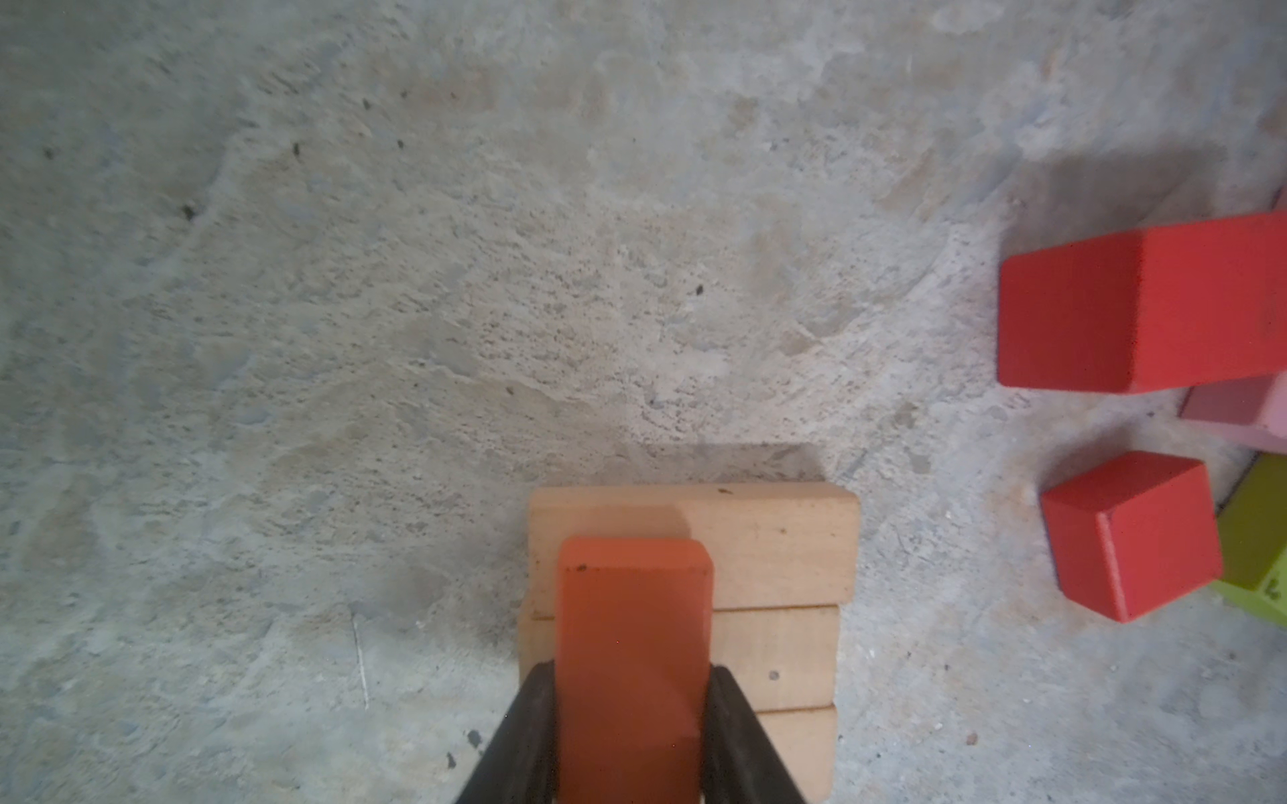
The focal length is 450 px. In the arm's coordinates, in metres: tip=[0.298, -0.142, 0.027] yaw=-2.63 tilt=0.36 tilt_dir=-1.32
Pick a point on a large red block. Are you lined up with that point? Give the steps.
Large red block: at (637, 587)
Going straight down, the gripper lands at: (621, 686)
Gap right in the picture ≈ 0.001 m
Gap up in the picture ≈ 0.025 m
Picture right, in the arm's axes = (cos(yaw), sin(yaw)) = (cos(-2.63), sin(-2.63)) = (-0.872, -0.490)
Picture up, in the arm's axes = (-sin(yaw), cos(yaw)) = (0.490, -0.872)
Move = gap right · picture right + gap up · picture up = 0.001 · (-0.872, -0.490) + 0.025 · (0.490, -0.872) = (0.011, -0.022) m
New position = tip + move = (0.298, -0.142) + (0.011, -0.022) = (0.309, -0.164) m
Length of the move = √(0.011² + (-0.022)²) = 0.025 m
Lined up (within 0.02 m)? 0.025 ≥ 0.02, so no
